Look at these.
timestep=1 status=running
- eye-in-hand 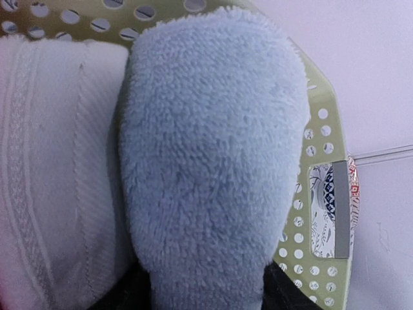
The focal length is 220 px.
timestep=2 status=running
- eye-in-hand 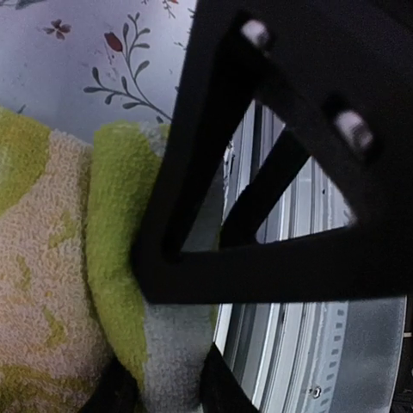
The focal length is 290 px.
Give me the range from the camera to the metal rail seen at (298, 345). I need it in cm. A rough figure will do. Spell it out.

Sixteen centimetres.

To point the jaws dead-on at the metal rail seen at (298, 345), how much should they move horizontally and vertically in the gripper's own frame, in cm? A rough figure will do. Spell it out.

Nine centimetres to the right / seven centimetres down.

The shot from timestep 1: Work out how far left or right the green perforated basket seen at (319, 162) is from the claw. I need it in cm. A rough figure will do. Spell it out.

Nine centimetres to the right.

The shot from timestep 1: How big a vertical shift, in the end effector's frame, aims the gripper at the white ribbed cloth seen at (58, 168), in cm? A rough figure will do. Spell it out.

Six centimetres up.

